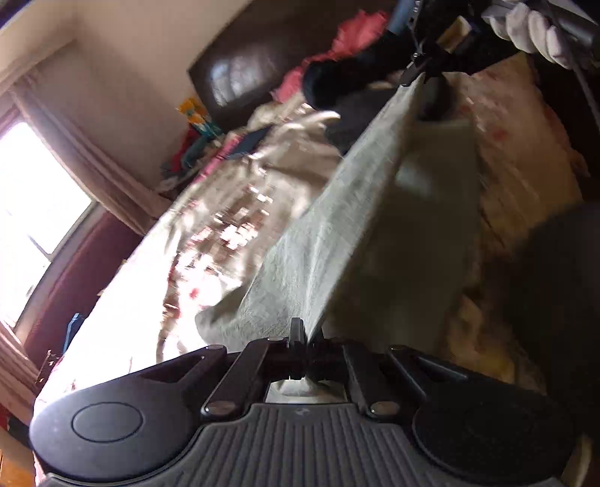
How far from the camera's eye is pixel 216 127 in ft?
5.369

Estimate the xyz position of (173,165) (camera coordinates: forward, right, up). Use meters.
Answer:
(1.878, -0.966, 0.710)

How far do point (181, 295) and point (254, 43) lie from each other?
1.256 metres

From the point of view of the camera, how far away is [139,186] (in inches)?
71.56

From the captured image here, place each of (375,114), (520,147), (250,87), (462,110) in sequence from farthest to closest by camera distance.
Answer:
(250,87) → (375,114) → (462,110) → (520,147)

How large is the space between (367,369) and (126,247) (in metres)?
2.182

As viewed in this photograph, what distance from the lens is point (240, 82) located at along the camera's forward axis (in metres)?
1.214

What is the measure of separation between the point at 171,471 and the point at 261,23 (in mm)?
1459

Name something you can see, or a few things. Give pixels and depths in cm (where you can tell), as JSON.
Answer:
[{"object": "bed", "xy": [525, 157], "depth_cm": 20.9}, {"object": "pale green pants", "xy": [360, 210]}]

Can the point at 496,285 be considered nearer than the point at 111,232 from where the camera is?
Yes

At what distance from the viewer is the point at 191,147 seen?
1.702 meters

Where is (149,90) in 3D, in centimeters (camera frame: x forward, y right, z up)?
(165.8, -118.9, 132.1)

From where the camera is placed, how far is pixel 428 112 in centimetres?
33.0

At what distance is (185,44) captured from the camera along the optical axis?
4.234ft

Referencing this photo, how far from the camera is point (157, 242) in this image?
81.5cm

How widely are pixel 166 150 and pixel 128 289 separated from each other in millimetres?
1712

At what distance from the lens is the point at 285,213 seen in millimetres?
379

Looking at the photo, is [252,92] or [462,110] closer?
[462,110]
